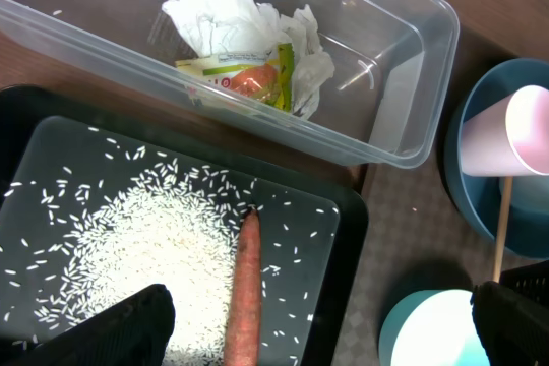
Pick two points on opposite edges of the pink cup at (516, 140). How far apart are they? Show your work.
Real size ≈ 6.9 cm
Endpoints: (516, 92), (516, 175)
Size in the image = 175 - 92 = 83 px
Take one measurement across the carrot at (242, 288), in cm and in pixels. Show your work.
Real size ≈ 2.1 cm
Endpoints: (233, 287), (260, 290)
Size in the image = √((260 - 233)² + (290 - 287)²) = 27 px
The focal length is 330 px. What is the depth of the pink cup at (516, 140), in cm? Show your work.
Depth = focal length × real size / size in the image = 330 × 6.9 / 83 = 27.4 cm
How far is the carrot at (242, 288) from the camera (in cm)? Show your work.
Depth = focal length × real size / size in the image = 330 × 2.1 / 27 = 25.7 cm
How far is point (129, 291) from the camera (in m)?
0.25
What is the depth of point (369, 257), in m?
0.31
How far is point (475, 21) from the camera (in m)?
0.38
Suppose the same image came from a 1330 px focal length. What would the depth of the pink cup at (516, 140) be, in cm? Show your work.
Depth = focal length × real size / size in the image = 1330 × 6.9 / 83 = 110.6 cm
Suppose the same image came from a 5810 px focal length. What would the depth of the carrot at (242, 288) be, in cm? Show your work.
Depth = focal length × real size / size in the image = 5810 × 2.1 / 27 = 451.9 cm
